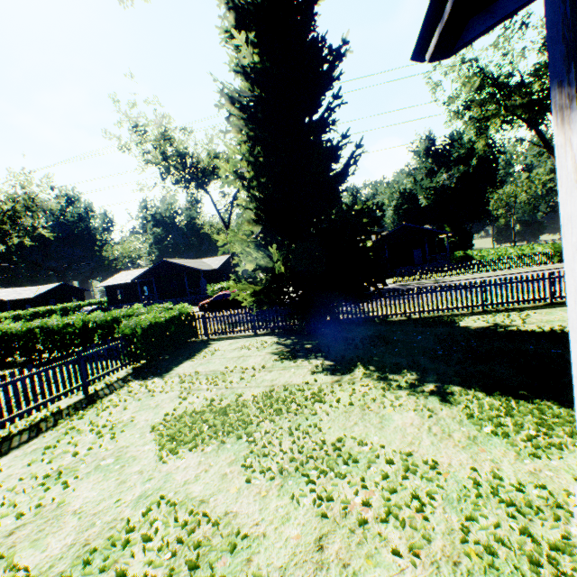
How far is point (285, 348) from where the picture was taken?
10.7 metres

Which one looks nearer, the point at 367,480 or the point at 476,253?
the point at 367,480

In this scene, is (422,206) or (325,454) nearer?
(325,454)

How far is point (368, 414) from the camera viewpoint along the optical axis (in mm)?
5355

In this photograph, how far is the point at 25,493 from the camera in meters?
4.46

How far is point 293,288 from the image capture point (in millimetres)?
11188

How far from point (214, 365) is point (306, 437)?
5.65 metres

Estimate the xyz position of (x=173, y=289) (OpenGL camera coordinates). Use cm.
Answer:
(-1988, -23, -4991)

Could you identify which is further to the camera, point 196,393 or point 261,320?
point 261,320

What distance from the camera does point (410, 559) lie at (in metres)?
2.69

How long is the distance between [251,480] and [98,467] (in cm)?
284

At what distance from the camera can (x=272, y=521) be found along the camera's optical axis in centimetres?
335

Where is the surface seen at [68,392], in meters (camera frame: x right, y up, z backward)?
(-6.21, -2.94, -8.13)

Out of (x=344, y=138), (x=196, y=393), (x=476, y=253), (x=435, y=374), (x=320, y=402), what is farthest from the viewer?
(x=476, y=253)

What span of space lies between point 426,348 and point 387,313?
14.7 feet

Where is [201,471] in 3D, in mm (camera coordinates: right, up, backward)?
(-1331, -2793, -4414)

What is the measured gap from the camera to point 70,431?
6.38 metres

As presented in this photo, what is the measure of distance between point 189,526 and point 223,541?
52 cm

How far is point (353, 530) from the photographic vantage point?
3045mm

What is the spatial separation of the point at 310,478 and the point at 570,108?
14.7 ft

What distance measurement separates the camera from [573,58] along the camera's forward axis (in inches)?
62.8

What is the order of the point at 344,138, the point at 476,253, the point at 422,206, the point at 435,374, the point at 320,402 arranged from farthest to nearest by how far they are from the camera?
the point at 422,206 → the point at 476,253 → the point at 344,138 → the point at 435,374 → the point at 320,402

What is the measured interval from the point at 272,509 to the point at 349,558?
1055 millimetres
